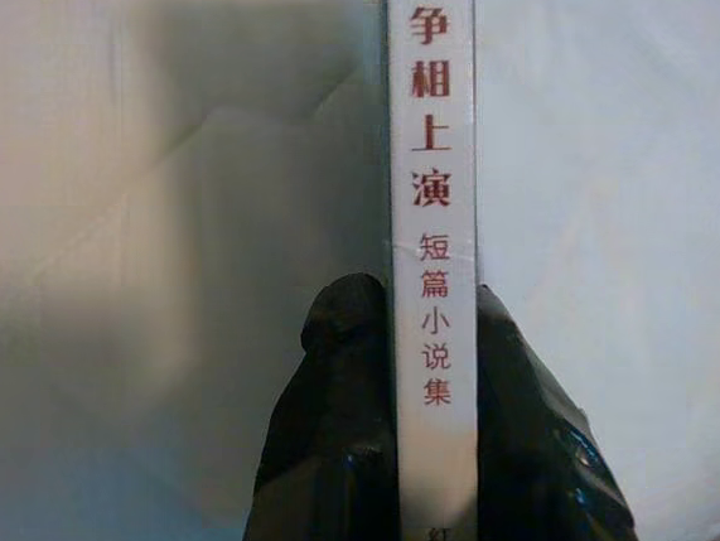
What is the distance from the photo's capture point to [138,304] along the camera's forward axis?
0.129 m

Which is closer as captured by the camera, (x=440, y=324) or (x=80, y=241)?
(x=440, y=324)

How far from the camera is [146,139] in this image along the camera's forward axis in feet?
0.468

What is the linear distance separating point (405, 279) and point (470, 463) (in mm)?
23

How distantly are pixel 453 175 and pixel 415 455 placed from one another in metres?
0.034

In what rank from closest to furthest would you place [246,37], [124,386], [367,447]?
[367,447], [124,386], [246,37]

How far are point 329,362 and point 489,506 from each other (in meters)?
0.026

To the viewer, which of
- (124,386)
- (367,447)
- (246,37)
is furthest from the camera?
(246,37)

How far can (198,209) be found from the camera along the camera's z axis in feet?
0.462

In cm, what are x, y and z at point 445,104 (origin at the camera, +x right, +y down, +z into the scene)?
(1.1, -2.0, 6.3)

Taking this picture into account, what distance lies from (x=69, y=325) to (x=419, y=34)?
10.5cm

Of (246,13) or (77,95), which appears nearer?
(77,95)

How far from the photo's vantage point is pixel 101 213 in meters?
0.132

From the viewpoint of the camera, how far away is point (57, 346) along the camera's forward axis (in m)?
0.120

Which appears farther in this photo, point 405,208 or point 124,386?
point 124,386

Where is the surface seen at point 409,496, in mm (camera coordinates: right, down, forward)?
(6, 27, 61)

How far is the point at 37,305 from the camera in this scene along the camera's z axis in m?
0.120

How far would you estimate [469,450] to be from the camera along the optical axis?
60 millimetres

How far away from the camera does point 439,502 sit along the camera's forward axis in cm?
6.1

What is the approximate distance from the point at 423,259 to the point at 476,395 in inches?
0.67

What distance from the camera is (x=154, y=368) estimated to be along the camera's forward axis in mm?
126

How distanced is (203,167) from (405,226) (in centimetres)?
10.0

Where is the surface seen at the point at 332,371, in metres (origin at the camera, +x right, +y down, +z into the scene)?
(-0.004, 0.013, 0.067)
